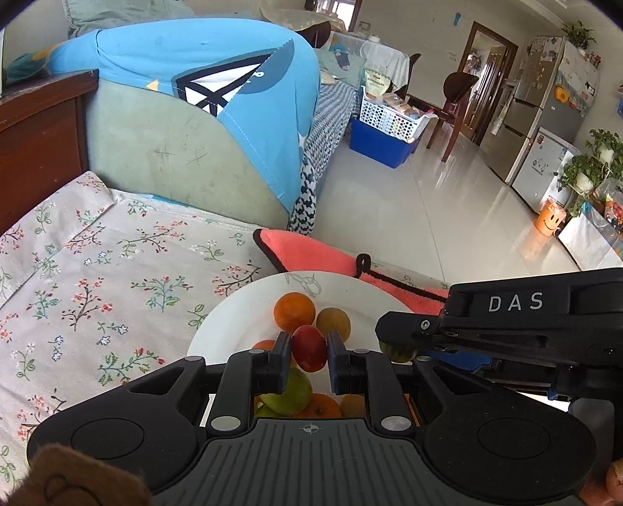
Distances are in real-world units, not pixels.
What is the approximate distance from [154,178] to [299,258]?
22.5 cm

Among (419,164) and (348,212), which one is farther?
(419,164)

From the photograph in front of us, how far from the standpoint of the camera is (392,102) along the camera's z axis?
1364mm

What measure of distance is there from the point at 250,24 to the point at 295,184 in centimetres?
19.7

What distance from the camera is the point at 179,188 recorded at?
1.091 feet

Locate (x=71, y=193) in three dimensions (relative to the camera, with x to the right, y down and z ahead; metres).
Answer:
(-0.294, -0.093, 0.256)

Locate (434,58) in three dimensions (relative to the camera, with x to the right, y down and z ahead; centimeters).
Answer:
(181.2, -313.1, 318.8)

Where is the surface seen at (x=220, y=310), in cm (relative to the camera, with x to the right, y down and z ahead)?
(-7.0, 3.2, 21.5)

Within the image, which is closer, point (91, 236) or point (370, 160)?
point (91, 236)

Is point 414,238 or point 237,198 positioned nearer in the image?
point 237,198

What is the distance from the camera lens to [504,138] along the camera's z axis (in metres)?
2.401

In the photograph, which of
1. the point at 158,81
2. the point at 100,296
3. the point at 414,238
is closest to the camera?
the point at 100,296

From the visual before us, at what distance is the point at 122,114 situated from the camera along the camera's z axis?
0.270 m

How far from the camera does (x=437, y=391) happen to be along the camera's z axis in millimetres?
72

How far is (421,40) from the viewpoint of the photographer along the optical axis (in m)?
3.075

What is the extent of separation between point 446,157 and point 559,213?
102.6 cm

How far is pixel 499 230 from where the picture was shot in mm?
1405

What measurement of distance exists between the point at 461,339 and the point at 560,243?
8.076 ft

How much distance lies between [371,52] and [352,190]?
1.412m

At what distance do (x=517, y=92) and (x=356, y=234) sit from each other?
3.076 meters

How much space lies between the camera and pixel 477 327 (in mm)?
85

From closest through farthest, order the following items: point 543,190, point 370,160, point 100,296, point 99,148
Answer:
point 100,296, point 99,148, point 370,160, point 543,190

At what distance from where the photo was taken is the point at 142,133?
0.940 feet
